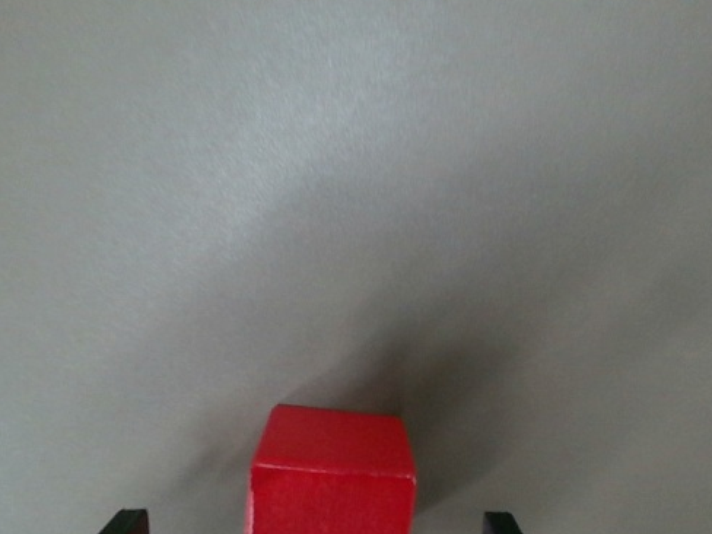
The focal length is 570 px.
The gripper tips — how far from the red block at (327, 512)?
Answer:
From the end effector fingertips to the red block at (327, 512) it is 16 mm.
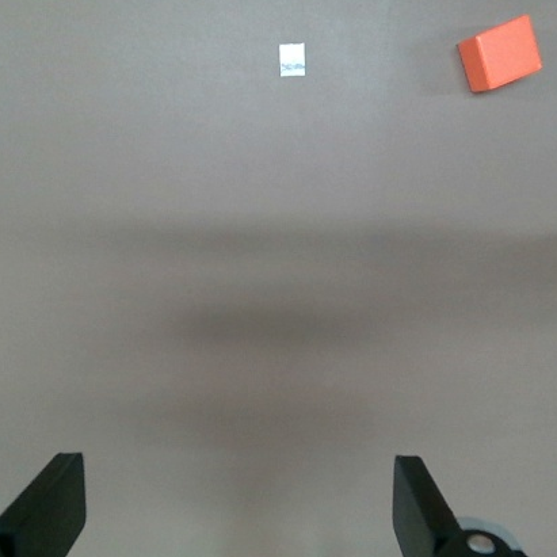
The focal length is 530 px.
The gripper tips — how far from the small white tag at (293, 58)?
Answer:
From the end effector fingertips to the small white tag at (293, 58) it is 432 mm.
